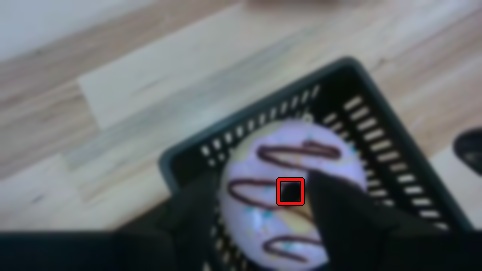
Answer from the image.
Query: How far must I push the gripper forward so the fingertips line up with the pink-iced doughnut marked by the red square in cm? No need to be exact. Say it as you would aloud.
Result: one centimetre
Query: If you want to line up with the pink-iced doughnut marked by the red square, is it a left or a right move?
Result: right
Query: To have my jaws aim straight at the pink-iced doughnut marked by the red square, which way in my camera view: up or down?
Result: down
